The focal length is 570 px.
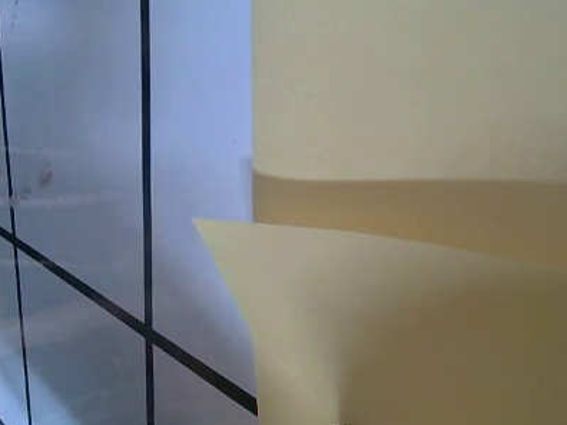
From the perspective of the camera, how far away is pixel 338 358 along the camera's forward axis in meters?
0.093

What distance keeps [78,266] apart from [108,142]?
1.83 inches

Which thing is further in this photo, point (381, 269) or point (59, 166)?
point (59, 166)

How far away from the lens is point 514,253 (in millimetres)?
68

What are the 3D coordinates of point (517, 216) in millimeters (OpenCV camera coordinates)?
(29, 0, 68)

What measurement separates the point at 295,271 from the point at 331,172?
0.75 inches

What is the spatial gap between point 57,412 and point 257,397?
127 millimetres

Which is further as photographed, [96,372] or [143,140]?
[96,372]

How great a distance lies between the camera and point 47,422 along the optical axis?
0.219 m

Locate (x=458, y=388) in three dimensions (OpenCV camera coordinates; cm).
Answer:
(2.4, 2.4, 7.5)

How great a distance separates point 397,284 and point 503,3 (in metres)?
0.040

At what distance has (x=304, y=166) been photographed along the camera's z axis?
0.316ft

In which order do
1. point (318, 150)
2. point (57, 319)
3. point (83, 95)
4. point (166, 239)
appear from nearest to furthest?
point (318, 150) → point (166, 239) → point (83, 95) → point (57, 319)

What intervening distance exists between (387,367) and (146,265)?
7.7cm

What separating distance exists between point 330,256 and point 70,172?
4.15 inches

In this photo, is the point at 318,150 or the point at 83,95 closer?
the point at 318,150

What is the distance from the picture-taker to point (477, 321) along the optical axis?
0.237 ft

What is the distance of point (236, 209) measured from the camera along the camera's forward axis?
0.112 metres

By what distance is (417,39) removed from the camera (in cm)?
7.7

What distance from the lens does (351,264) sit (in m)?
0.089

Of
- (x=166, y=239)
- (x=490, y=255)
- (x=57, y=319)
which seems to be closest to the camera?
(x=490, y=255)

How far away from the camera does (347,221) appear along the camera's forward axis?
90 millimetres

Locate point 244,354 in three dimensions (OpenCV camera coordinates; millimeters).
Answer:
(-8, 29, 116)
